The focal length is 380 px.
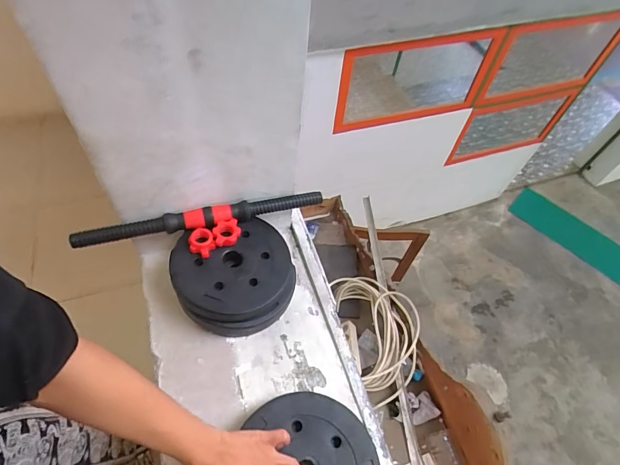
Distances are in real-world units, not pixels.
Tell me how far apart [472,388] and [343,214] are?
2.573ft

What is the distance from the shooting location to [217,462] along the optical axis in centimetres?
40.0

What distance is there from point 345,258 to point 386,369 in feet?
1.519

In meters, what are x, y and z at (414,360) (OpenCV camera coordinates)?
(0.318, 0.388, 1.153)

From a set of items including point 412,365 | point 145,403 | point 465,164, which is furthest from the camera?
point 465,164

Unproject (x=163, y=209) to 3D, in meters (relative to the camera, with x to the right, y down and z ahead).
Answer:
(-0.221, -0.035, 0.571)

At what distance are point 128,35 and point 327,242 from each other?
1181 mm

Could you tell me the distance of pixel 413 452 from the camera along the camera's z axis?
1077mm

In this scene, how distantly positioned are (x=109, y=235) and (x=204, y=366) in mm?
236

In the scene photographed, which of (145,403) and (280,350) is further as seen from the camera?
(280,350)

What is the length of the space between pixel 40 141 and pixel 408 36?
1.531 metres

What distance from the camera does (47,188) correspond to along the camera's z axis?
1558 mm

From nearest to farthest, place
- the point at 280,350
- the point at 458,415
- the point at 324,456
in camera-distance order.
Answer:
the point at 324,456 → the point at 280,350 → the point at 458,415

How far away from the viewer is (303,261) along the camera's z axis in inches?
26.93

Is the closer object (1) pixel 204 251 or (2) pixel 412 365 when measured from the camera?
(1) pixel 204 251

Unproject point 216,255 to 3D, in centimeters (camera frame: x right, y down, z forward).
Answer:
(-14.4, 3.5, 58.5)

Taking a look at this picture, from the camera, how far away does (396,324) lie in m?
1.200

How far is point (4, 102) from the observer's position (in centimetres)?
125.5

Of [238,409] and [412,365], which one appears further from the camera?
[412,365]

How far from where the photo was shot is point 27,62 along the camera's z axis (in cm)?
110.9

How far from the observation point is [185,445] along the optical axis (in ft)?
1.231

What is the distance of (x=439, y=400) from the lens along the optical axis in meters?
1.102

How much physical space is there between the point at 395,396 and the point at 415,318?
9.44 inches
